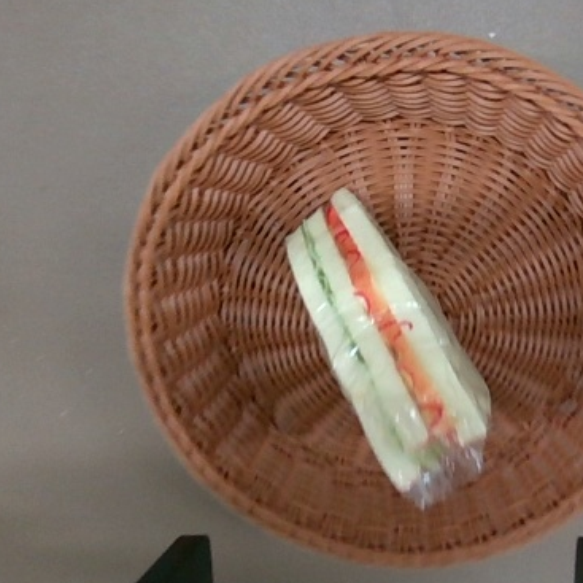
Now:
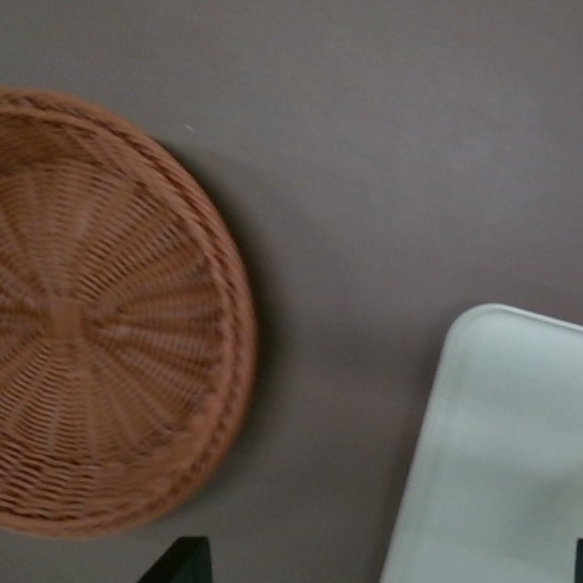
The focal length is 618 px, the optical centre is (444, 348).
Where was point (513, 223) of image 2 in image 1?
out of view
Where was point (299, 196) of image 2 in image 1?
out of view
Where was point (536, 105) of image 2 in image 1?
out of view
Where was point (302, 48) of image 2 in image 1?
out of view
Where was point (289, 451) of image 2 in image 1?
out of view
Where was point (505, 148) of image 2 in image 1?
out of view
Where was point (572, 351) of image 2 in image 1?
out of view
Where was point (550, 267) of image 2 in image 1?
out of view
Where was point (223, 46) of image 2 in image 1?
out of view
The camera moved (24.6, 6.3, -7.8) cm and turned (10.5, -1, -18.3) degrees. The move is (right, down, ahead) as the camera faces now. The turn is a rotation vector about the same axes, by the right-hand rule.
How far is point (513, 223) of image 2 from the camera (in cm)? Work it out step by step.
In image 1: out of view, so can't triangulate
Estimated depth ≈ 41.9 cm
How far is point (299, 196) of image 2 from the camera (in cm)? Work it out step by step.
In image 1: out of view, so can't triangulate
Estimated depth ≈ 42.4 cm
